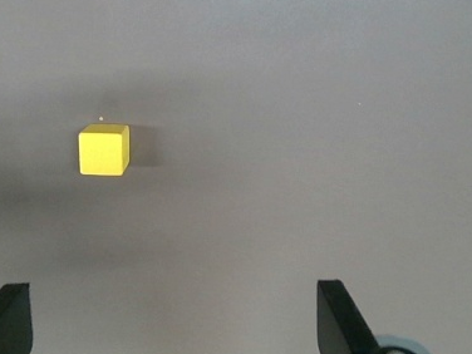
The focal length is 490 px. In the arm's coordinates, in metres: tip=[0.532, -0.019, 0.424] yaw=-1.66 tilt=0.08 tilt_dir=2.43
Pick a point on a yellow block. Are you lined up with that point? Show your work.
Yellow block: pixel (104, 143)
Where the gripper would land: (210, 98)
Error right in the picture ≈ -0.117 m
Error up in the picture ≈ -0.042 m
Picture right, in the arm's axes = (cos(yaw), sin(yaw)) = (cos(-1.66), sin(-1.66)) = (-0.089, -0.996)
Picture up, in the arm's axes = (-sin(yaw), cos(yaw)) = (0.996, -0.089)
Move = error right * picture right + error up * picture up = -0.117 * (-0.089, -0.996) + (-0.042) * (0.996, -0.089) = (-0.031, 0.120) m
Goal = tip + move = (0.532, -0.019) + (-0.031, 0.120) = (0.501, 0.101) m
Distance to move = sqrt((-0.031)^2 + 0.120^2) = 0.124 m
Lined up (within 0.02 m)? 0.124 >= 0.02, so no
